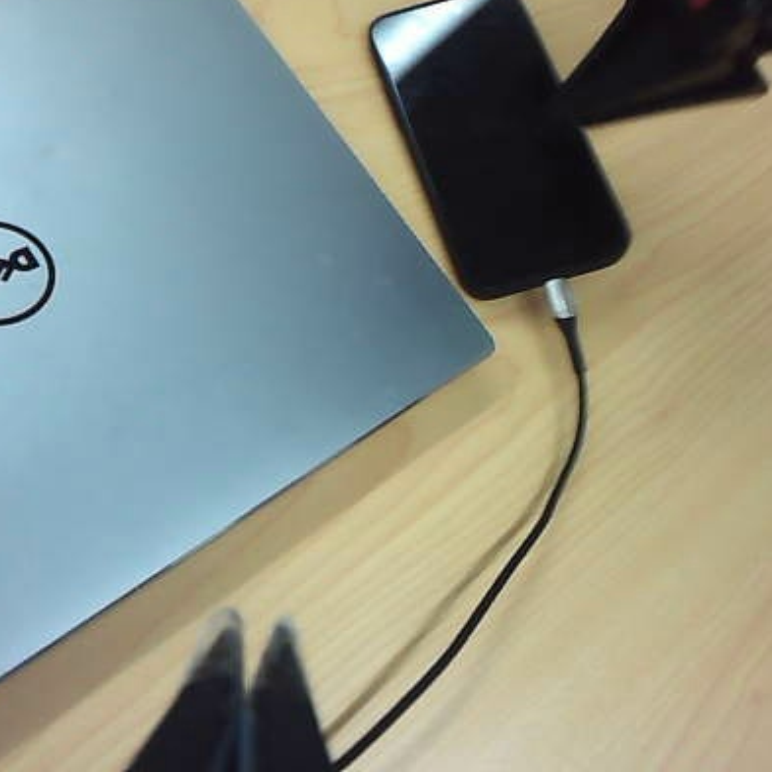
- side offset the laptop near x=57, y=262 (m; use signs: + is right): -0.090
- tool tip to the phone along axis (m): 0.332
- fingertip plane to the laptop near x=57, y=262 (m): 0.211
